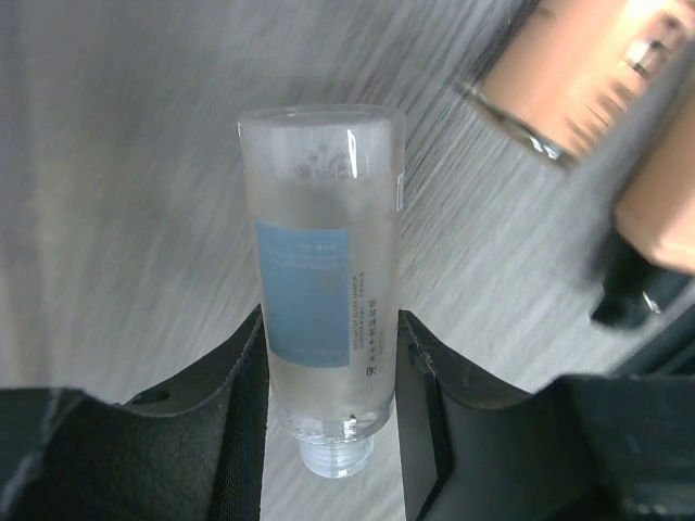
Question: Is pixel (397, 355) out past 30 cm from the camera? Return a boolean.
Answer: false

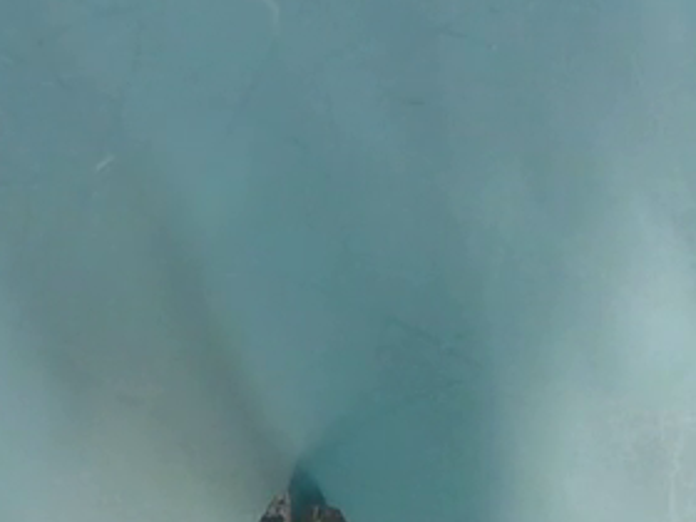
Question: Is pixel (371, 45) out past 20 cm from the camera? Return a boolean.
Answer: false

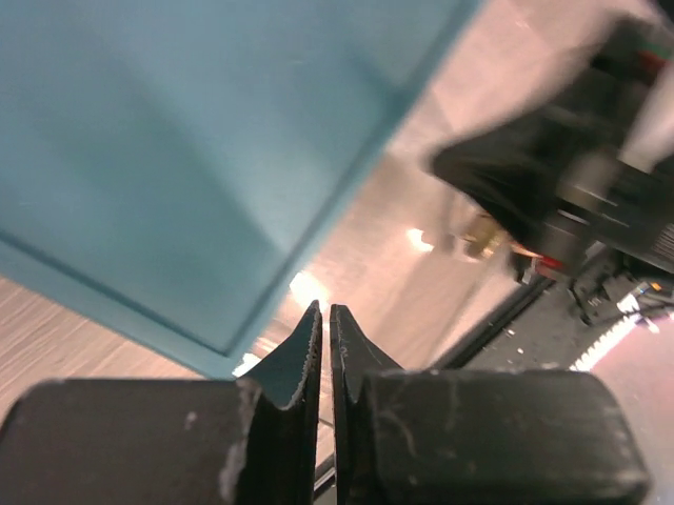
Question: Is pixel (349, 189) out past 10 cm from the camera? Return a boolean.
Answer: true

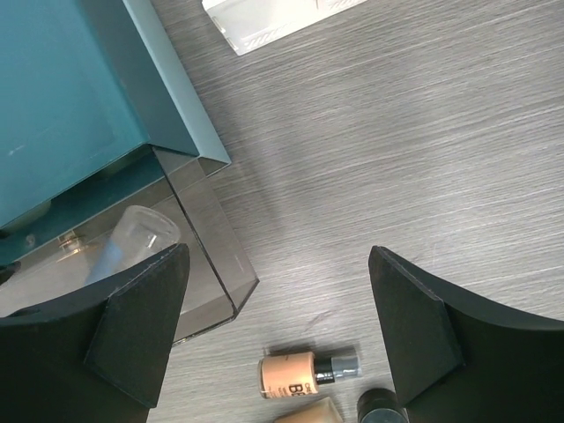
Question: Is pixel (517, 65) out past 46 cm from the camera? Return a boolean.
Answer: false

